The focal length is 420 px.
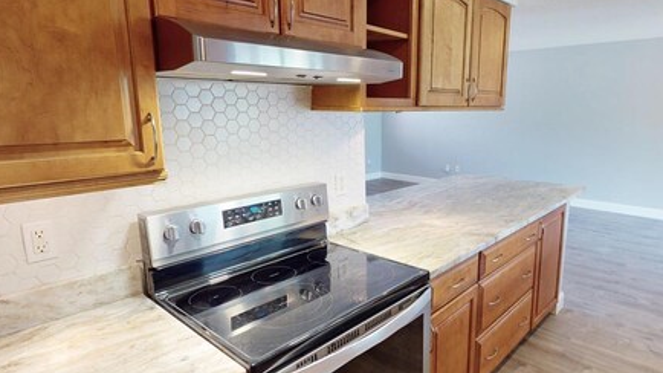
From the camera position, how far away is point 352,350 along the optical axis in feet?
3.95

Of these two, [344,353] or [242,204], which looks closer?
[344,353]

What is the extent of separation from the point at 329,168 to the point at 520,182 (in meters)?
1.79

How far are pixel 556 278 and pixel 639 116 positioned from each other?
11.7 ft

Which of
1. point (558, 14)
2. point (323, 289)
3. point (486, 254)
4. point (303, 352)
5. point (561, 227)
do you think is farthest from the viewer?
point (558, 14)

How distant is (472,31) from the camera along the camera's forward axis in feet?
7.12

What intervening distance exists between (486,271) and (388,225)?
1.70 ft

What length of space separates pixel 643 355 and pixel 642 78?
400 cm

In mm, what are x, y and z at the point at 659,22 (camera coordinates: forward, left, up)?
(3907, -3311, 1659)

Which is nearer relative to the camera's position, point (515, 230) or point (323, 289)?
point (323, 289)

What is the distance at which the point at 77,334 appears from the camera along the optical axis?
122 centimetres

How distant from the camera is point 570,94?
5.52 m

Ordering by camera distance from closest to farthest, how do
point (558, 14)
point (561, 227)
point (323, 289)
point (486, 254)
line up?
point (323, 289) → point (486, 254) → point (561, 227) → point (558, 14)

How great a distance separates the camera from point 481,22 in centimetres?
222

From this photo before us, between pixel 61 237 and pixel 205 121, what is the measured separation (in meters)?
0.57

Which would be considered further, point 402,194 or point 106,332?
point 402,194

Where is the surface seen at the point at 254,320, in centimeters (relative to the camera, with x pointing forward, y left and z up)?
(124, 22, -39)

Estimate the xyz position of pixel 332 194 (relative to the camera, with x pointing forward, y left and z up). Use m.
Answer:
(2.01, -0.01, -0.04)

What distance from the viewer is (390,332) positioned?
1.31 metres

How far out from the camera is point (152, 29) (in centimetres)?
109

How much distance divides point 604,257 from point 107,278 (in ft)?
13.8

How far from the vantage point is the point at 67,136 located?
1.00m

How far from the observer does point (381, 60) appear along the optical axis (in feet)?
4.67
